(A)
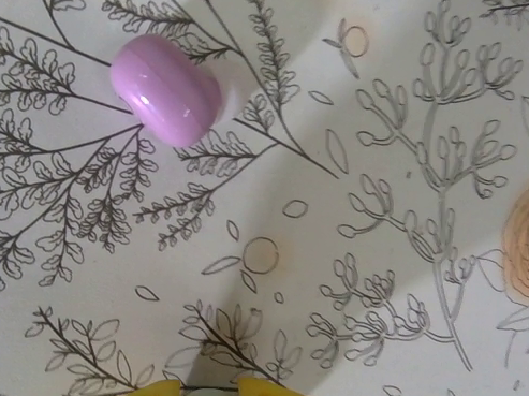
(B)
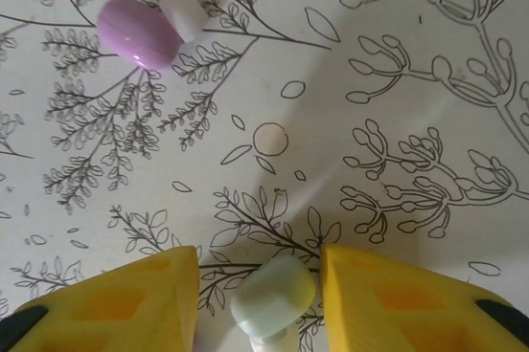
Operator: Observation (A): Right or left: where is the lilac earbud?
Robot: left
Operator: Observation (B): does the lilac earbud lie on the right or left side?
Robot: left
